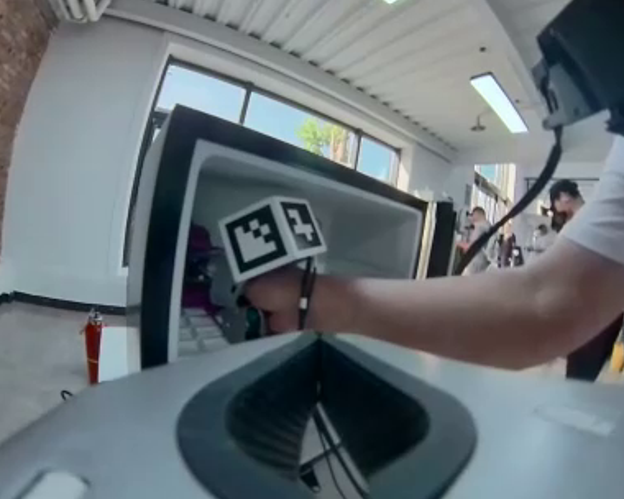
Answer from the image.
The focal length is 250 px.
distance from camera to the fridge at x=165, y=214?
Options: 0.15 m | 0.24 m | 0.10 m
Answer: 0.15 m
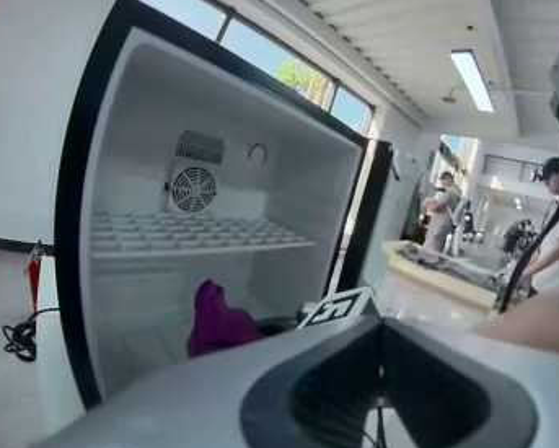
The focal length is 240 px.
distance from camera to the fridge at x=204, y=232?
Options: 0.38 m | 0.18 m
Answer: 0.38 m
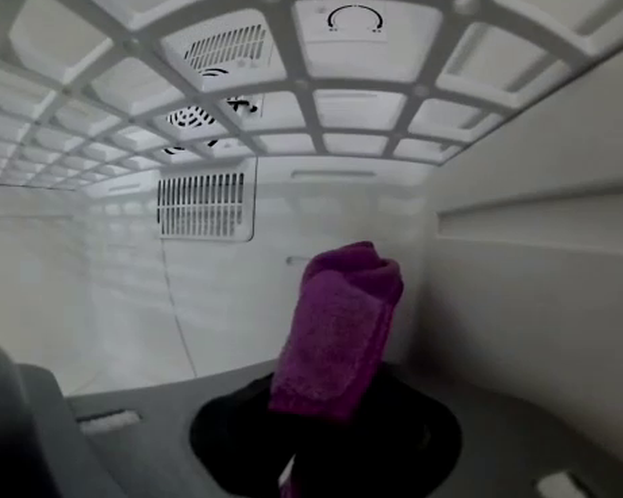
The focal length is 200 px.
distance from camera to the vent grille at x=206, y=203?
Options: 0.29 m | 0.57 m | 0.15 m
Answer: 0.15 m
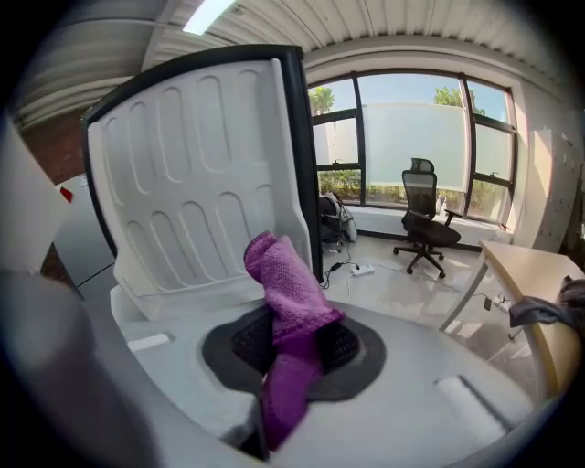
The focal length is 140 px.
distance from camera to the surface at x=412, y=178?
Options: 1.12 m | 0.56 m | 4.44 m | 2.23 m
Answer: 1.12 m
